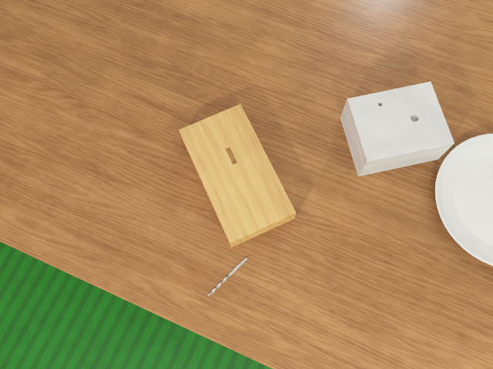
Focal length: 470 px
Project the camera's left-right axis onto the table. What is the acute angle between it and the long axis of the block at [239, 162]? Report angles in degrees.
65
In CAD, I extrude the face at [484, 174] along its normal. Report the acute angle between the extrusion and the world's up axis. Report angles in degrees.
0
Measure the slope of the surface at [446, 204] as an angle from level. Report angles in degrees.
23
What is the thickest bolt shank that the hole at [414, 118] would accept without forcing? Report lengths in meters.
0.01
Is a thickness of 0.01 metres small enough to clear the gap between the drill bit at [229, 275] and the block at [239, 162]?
yes
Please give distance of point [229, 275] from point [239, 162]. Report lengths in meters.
0.14
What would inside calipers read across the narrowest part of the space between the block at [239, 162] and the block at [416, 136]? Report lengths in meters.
0.10
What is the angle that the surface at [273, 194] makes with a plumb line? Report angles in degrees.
90
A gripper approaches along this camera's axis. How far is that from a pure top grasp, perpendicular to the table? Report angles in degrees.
18
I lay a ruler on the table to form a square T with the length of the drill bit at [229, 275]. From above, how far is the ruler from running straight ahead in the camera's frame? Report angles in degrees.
45
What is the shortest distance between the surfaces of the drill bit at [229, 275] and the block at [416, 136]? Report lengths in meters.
0.17
